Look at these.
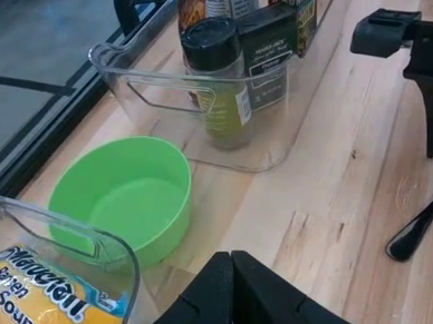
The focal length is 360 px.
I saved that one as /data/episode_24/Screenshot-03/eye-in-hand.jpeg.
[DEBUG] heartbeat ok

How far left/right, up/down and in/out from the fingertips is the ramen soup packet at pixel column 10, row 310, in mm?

left 107, then down 58, then forward 55

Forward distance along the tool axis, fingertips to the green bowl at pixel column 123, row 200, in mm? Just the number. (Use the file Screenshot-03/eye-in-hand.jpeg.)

217

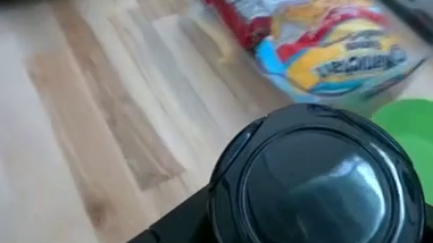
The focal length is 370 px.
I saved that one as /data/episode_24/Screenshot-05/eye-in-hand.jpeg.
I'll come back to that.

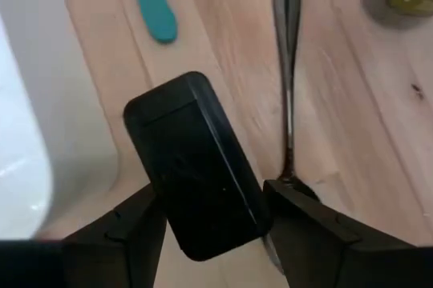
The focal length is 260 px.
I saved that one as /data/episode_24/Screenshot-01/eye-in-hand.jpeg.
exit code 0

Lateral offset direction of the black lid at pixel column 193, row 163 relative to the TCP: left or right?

left

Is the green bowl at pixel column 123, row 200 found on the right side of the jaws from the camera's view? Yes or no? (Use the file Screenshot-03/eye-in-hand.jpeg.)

no

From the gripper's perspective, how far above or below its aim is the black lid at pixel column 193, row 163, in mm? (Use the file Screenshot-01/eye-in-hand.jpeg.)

up 22

